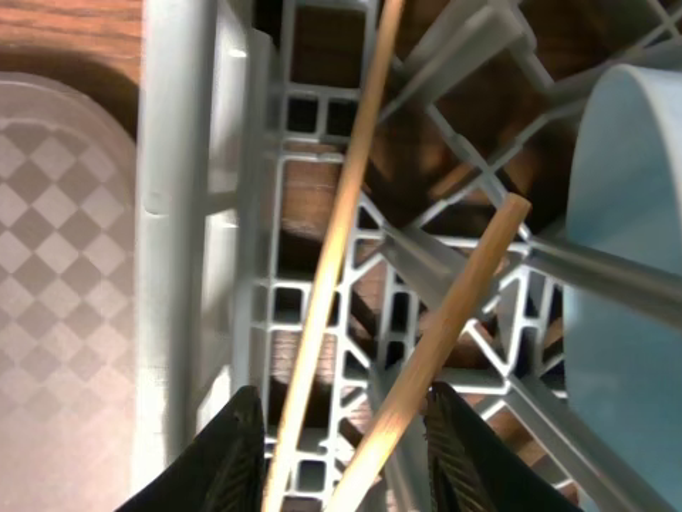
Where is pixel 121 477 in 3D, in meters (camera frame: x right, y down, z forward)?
(-0.090, 0.091, 0.190)

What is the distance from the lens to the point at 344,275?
0.559 feet

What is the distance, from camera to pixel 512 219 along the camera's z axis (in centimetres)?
10.0

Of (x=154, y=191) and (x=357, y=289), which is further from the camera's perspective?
(x=357, y=289)

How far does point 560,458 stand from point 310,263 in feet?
0.347

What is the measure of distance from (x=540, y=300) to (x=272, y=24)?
14.0 centimetres

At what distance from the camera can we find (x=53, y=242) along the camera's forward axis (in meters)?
0.175

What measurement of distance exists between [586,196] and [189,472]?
0.143 meters

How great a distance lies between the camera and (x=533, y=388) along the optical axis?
0.173 metres

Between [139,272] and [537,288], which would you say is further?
[537,288]

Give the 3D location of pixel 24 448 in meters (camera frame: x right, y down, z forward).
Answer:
(-0.128, 0.078, 0.188)

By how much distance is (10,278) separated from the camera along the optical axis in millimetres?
176

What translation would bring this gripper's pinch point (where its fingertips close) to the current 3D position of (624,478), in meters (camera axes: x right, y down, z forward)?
(0.075, 0.025, 0.027)

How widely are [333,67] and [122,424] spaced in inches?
6.38

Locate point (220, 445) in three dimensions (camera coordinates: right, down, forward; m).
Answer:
(-0.019, 0.030, 0.074)

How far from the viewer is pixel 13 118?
0.167m

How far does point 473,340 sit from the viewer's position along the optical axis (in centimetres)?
18.1

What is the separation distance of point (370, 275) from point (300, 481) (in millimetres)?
88

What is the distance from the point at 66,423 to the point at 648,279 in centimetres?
21.1

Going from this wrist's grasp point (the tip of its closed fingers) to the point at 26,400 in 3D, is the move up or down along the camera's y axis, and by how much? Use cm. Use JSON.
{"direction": "down", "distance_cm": 2.3}

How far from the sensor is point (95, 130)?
6.52 inches

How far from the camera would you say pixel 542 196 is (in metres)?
0.177

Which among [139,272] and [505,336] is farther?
[505,336]

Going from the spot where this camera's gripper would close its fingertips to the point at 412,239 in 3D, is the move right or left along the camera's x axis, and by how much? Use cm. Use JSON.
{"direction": "right", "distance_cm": 2.2}

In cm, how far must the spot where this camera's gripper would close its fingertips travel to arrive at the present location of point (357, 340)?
8.4
